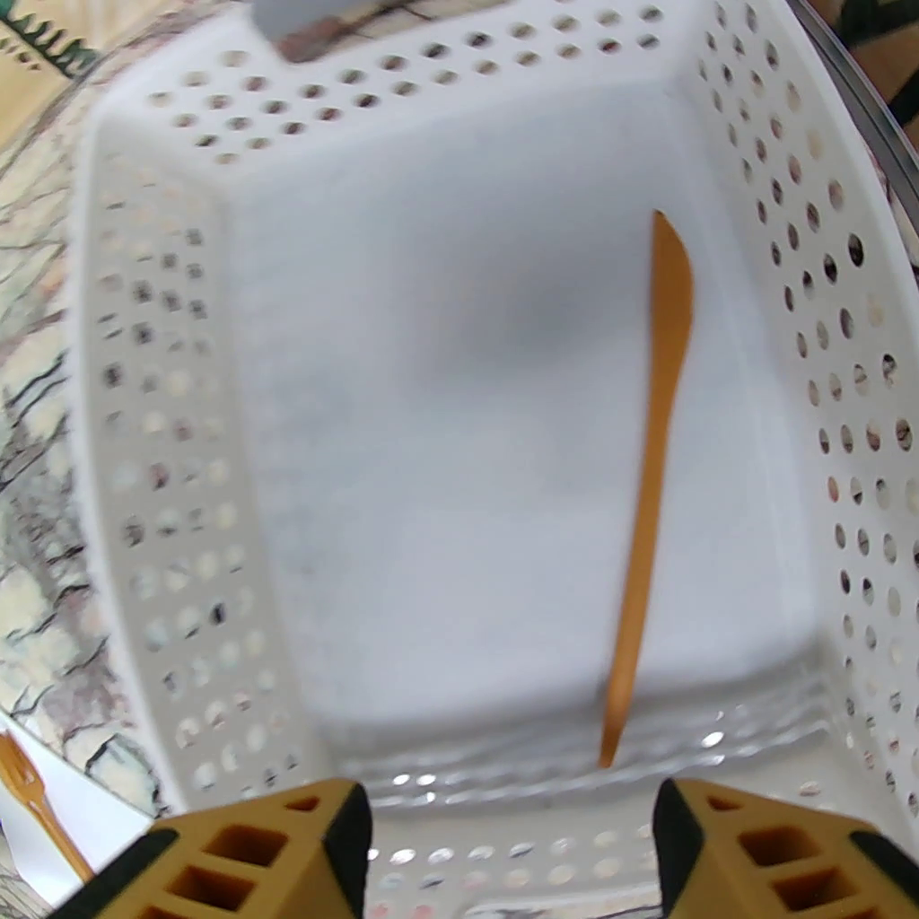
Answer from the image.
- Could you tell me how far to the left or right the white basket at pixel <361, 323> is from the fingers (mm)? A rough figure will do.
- left 56 mm
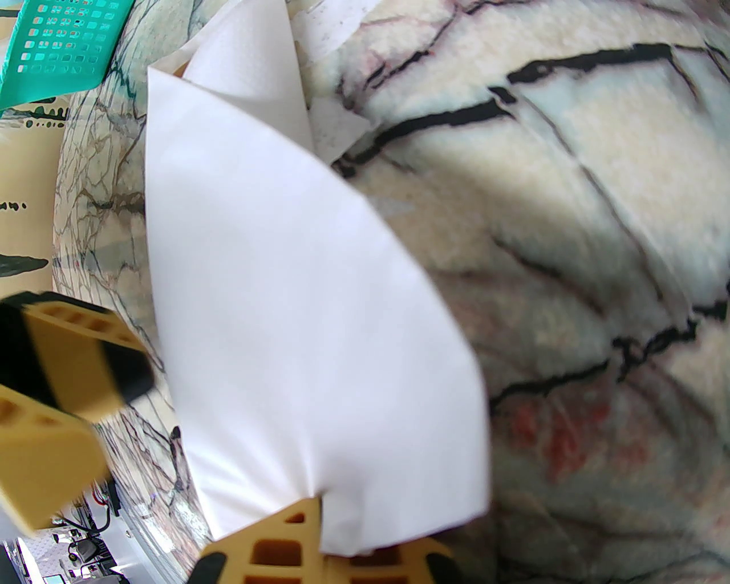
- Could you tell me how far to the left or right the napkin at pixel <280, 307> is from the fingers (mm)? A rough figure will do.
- left 13 mm
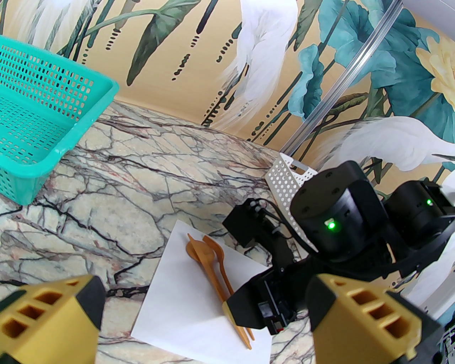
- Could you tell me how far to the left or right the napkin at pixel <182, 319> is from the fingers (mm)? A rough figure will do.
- left 20 mm
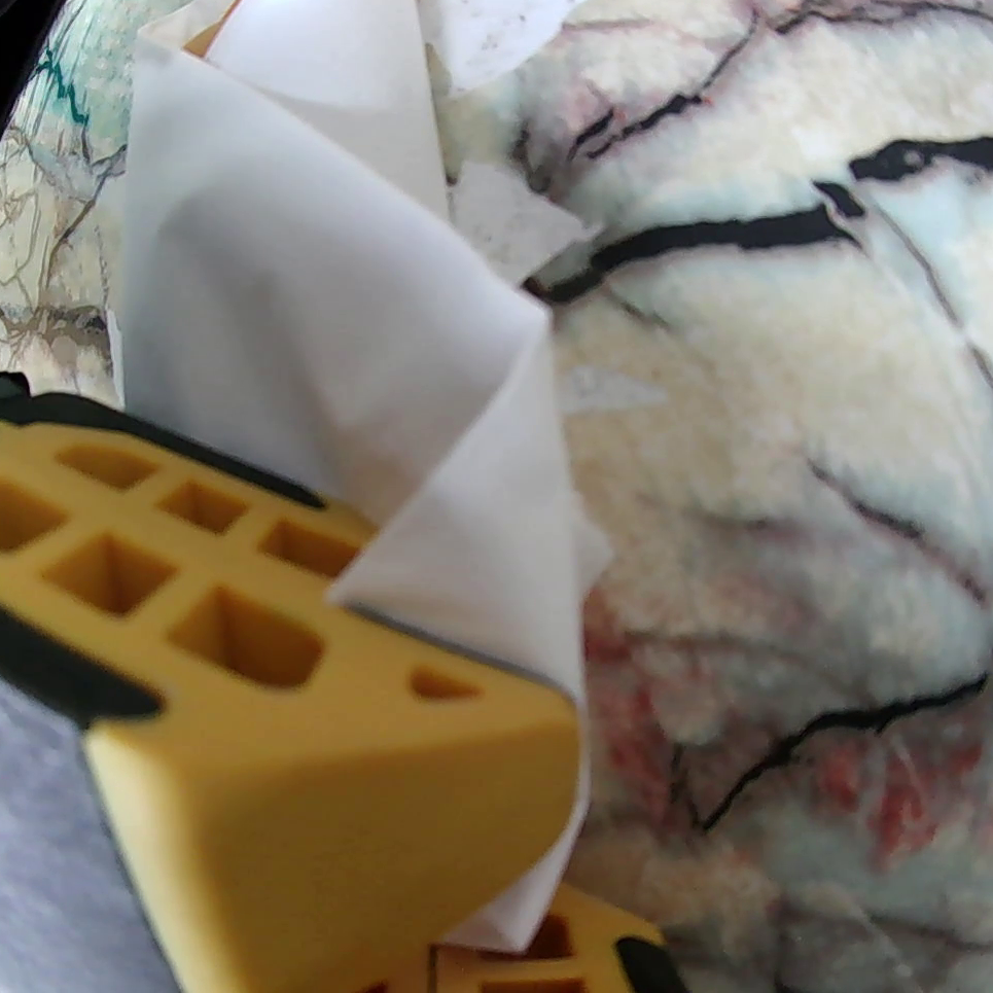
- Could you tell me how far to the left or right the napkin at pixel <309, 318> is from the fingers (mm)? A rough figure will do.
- left 18 mm
